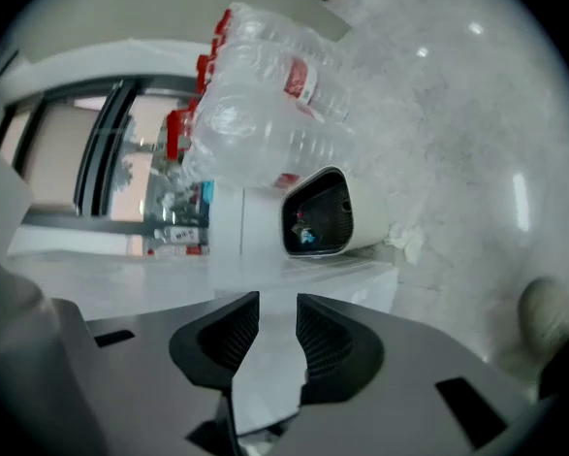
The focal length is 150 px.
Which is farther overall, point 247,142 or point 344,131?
point 344,131

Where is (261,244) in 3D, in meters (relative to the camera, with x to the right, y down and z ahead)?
(-0.079, 0.058, 0.490)

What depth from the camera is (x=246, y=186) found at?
37.6cm

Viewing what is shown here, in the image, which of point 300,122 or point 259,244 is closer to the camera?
point 300,122

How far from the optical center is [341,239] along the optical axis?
316 millimetres

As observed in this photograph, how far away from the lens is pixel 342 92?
1.293 feet

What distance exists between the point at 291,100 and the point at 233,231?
0.414 metres

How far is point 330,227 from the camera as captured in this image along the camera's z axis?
34.9 centimetres

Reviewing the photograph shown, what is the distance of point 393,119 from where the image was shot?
0.294 meters

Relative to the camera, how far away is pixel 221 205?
0.462 meters

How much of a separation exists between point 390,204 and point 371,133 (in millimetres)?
223

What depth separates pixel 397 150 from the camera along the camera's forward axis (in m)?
0.300

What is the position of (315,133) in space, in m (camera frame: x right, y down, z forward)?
(0.076, -0.227, 0.312)

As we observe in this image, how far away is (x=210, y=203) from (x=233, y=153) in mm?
469

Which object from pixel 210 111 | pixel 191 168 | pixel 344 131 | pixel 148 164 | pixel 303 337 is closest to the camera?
pixel 303 337

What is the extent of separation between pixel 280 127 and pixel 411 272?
43.9 centimetres

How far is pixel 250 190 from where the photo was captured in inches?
19.23

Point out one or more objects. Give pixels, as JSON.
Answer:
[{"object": "white panel", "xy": [277, 364]}]
